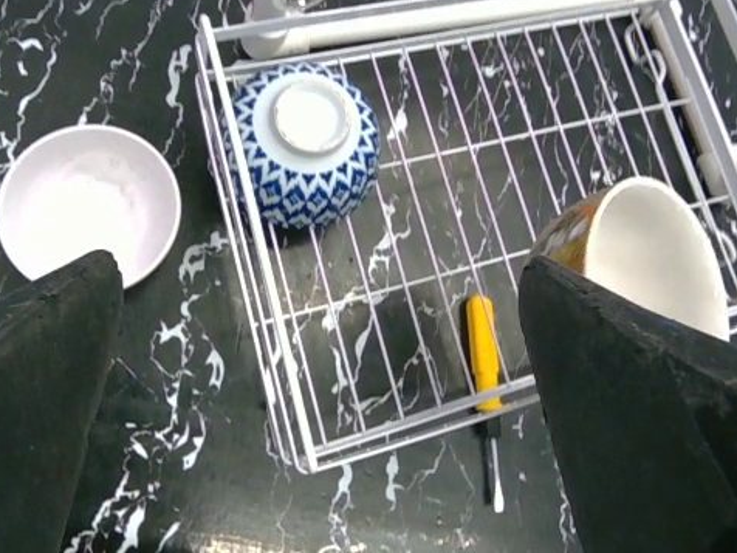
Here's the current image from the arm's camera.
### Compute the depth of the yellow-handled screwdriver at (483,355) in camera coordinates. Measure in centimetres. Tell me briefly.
48.2 centimetres.

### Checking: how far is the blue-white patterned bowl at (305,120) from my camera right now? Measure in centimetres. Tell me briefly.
That's 41.3 centimetres.

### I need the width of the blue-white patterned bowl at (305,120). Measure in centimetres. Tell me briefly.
Approximately 8.6 centimetres.

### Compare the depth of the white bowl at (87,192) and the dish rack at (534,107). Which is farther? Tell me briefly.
The dish rack.

